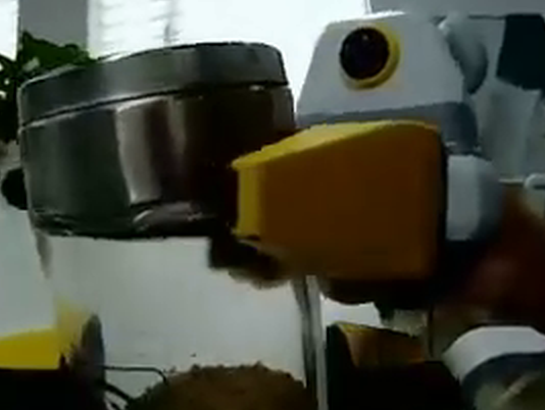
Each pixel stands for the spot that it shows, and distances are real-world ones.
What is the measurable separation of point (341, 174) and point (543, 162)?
217.4cm

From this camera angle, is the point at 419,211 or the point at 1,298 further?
the point at 1,298

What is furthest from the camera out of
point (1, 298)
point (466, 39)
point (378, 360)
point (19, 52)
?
point (19, 52)

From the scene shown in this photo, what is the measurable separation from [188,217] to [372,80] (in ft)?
0.403

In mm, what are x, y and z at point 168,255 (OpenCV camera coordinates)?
(-16, 8, 65)

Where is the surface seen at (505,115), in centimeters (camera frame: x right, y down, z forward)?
(110.2, -37.1, 176.5)

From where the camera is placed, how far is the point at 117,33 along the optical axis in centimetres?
239.4

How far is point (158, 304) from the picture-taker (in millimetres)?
68

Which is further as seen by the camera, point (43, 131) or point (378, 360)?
point (378, 360)

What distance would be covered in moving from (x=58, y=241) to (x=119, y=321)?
0.057ft

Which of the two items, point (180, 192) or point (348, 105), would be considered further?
point (348, 105)

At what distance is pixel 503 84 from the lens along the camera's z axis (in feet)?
5.771

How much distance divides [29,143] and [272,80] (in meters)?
0.044

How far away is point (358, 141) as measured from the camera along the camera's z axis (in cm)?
6.0

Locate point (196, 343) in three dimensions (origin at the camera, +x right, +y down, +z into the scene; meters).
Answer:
(-0.012, 0.024, 0.071)

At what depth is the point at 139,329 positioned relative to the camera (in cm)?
7.0

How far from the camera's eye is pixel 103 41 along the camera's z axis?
2.419 m

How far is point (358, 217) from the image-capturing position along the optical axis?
6.1 centimetres

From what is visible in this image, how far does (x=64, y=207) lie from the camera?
0.064 m

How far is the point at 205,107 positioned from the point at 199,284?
28 mm

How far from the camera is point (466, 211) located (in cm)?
9.1

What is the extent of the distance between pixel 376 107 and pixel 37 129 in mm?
131

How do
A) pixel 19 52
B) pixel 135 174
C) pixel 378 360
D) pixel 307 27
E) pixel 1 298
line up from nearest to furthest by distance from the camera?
pixel 135 174
pixel 378 360
pixel 1 298
pixel 19 52
pixel 307 27
